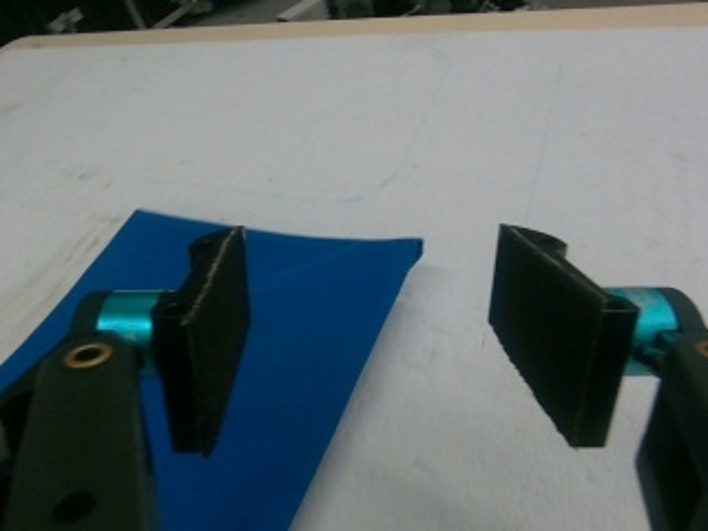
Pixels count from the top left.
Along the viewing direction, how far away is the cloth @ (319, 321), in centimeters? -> 20.2 cm.
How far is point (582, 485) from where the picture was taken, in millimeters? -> 152 mm.
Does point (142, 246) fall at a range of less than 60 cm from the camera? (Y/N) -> Y.
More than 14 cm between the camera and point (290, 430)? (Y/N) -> Y.
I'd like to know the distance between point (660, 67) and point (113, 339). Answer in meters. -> 0.335 m.
